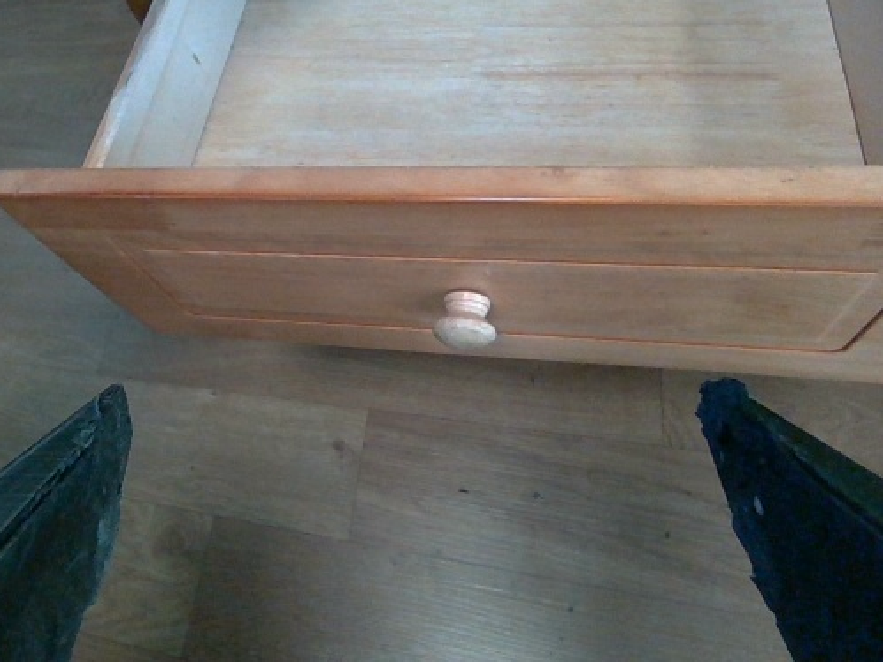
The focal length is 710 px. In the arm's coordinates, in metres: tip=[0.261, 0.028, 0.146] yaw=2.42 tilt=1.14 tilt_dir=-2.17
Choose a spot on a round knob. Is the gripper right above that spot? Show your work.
Round knob: pixel (462, 330)
Spot straight below the gripper: (533, 658)
Offset right in the image ≈ -0.003 m
Offset up in the image ≈ 0.088 m
Image right, in the arm's axes = (cos(yaw), sin(yaw)) = (cos(2.42), sin(2.42)) = (-0.751, 0.661)
Image up, in the arm's axes = (-sin(yaw), cos(yaw)) = (-0.661, -0.751)
Move = offset right · image right + offset up · image up = -0.003 · (-0.751, 0.661) + 0.088 · (-0.661, -0.751) = (-0.056, -0.068) m
Target = tip + move = (0.261, 0.028) + (-0.056, -0.068) = (0.205, -0.040) m
Distance to move = √((-0.056)² + (-0.068)²) = 0.088 m
Lined up (within 0.02 m)? 0.088 ≥ 0.02, so no
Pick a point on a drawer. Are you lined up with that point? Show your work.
Drawer: pixel (584, 82)
Spot straight below the gripper: (533, 658)
Offset right in the image ≈ 0.070 m
Offset up in the image ≈ 0.244 m
Image right, in the arm's axes = (cos(yaw), sin(yaw)) = (cos(2.42), sin(2.42)) = (-0.751, 0.661)
Image up, in the arm's axes = (-sin(yaw), cos(yaw)) = (-0.661, -0.751)
Move = offset right · image right + offset up · image up = 0.070 · (-0.751, 0.661) + 0.244 · (-0.661, -0.751) = (-0.214, -0.137) m
Target = tip + move = (0.261, 0.028) + (-0.214, -0.137) = (0.047, -0.109) m
Distance to move = √((-0.214)² + (-0.137)²) = 0.254 m
Lined up (within 0.02 m)? 0.254 ≥ 0.02, so no
